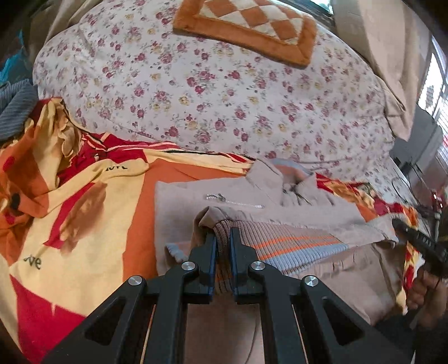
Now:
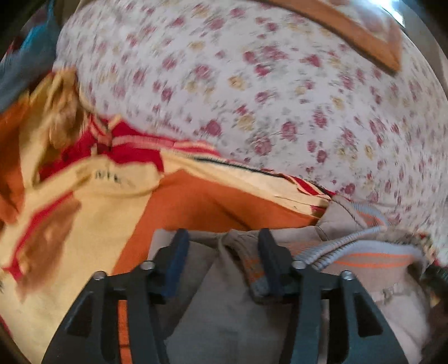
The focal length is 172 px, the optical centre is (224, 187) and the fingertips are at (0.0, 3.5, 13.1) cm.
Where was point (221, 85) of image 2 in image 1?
[174, 104]
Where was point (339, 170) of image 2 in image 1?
[260, 143]
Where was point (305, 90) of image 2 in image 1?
[229, 97]
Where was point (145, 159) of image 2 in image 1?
[134, 156]
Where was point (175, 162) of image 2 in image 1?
[153, 155]
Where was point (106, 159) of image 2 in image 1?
[108, 159]
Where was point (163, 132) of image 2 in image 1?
[141, 139]
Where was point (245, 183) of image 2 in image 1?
[198, 161]
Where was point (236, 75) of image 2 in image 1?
[183, 95]
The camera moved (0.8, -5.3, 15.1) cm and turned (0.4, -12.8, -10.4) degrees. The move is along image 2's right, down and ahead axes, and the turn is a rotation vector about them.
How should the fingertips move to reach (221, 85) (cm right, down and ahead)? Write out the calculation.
Match in image 1: (174, 104)
Lens distortion: too large to triangulate
Depth by eye ≈ 22.5 cm
Right of the camera ≈ -0.5 cm
Down from the camera ≈ -15.2 cm
Offset = (right, down, depth) - fingertips = (-0.5, -15.2, 22.5) - (0.0, 3.5, 13.1) = (-0.5, -18.7, 9.4) cm
Would closing now pinch that exact spot? no
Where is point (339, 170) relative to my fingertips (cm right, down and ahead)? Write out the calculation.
Match in image 1: (260, 143)
Lens distortion: too large to triangulate
Depth by eye ≈ 24.4 cm
Right of the camera ≈ 19.6 cm
Down from the camera ≈ -2.9 cm
Offset = (right, down, depth) - fingertips = (19.6, -2.9, 24.4) - (0.0, 3.5, 13.1) = (19.6, -6.4, 11.3) cm
Would closing now pinch that exact spot? no
